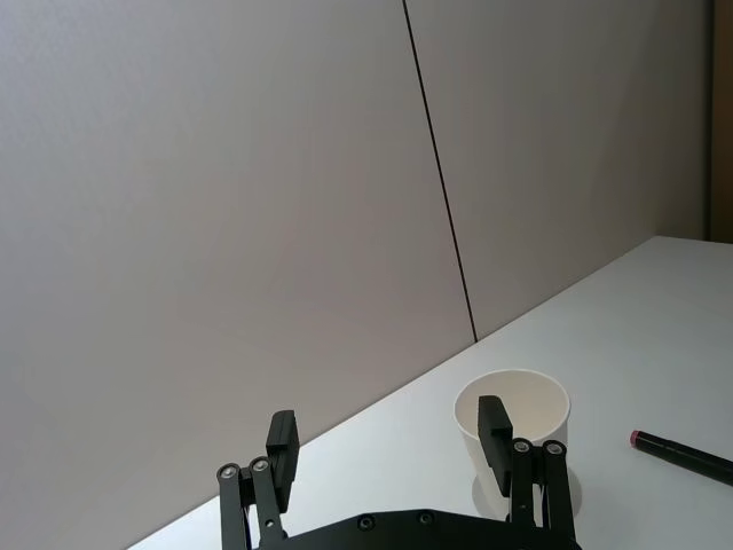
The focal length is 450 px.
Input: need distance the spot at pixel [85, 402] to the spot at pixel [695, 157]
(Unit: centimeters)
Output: About 100.5 cm, straight-line.
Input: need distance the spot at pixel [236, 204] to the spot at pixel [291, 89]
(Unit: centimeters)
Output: About 12.8 cm, straight-line.
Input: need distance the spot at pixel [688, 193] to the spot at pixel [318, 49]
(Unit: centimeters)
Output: About 75.2 cm, straight-line.
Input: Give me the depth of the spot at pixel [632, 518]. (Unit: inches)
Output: Roughly 14.0 in from the viewpoint.
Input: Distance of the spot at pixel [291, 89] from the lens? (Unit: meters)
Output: The depth is 0.452 m.
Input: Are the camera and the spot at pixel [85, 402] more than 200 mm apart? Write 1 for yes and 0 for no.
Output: 1
